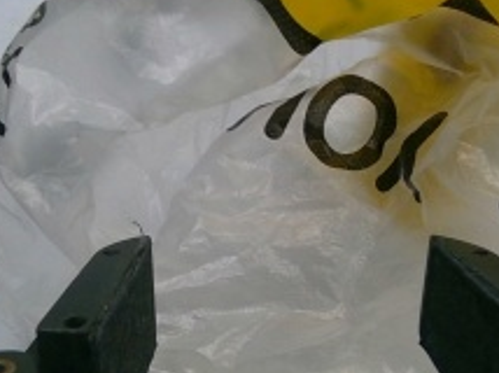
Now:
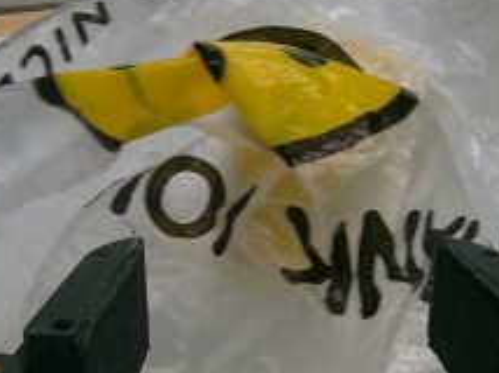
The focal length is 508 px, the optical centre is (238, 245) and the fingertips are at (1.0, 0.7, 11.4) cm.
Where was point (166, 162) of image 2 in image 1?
[330, 82]
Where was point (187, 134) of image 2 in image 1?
[350, 54]
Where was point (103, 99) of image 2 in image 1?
out of view
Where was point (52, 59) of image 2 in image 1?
out of view
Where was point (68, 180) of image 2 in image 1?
[234, 90]
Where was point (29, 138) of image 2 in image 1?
[204, 34]
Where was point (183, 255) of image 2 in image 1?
[342, 188]
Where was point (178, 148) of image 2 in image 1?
[338, 70]
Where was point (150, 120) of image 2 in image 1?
[351, 18]
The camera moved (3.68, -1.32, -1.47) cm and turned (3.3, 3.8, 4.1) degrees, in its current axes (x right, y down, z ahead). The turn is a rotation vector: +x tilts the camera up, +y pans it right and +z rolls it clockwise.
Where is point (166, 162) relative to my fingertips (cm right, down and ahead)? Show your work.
Same point in image 1: (330, 82)
Lens distortion: small
Without the rotation = (330, 82) rotated by (-3.3, -3.8, -4.1) degrees = (284, 110)
Parallax in x = 284 - 166 = 118 px
Pixels from centre = 284 - 238 = 46 px
Depth = (focal length · move right - pixels from centre · move ahead) / parallax = (508 · 3.68 - 46 · (-1.47)) / 118 = (1869.44 - (-67.62)) / 118 = 1937.06 / 118 = 16.4 cm
Right of the camera = (x - centre x) · depth / focal length = (166 - 238) · 16.4 / 508 = -2.3 cm
Down from the camera = (y - centre y) · depth / focal length = (162 - 245) · 16.4 / 508 = -2.7 cm
Offset = (right, down, depth) - fingertips = (-2.3, -2.7, 16.4) - (1.0, 0.7, 11.4) = (-3.3, -3.4, 5.0) cm
Would closing now pinch that exact spot? no
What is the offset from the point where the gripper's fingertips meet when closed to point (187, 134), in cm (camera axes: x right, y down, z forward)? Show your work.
Same point in image 1: (350, 54)
Lens distortion: small
Without the rotation = (350, 54) rotated by (-3.3, -3.8, -4.1) degrees = (301, 83)
Parallax in x = 301 - 187 = 114 px
Pixels from centre = 301 - 238 = 63 px
Depth = (focal length · move right - pixels from centre · move ahead) / parallax = (508 · 3.68 - 63 · (-1.47)) / 114 = (1869.44 - (-92.61)) / 114 = 1962.05 / 114 = 17.2 cm
Right of the camera = (x - centre x) · depth / focal length = (187 - 238) · 17.2 / 508 = -1.7 cm
Down from the camera = (y - centre y) · depth / focal length = (134 - 245) · 17.2 / 508 = -3.8 cm
Offset = (right, down, depth) - fingertips = (-1.7, -3.8, 17.2) - (1.0, 0.7, 11.4) = (-2.7, -4.5, 5.8) cm
Would closing now pinch that exact spot? no
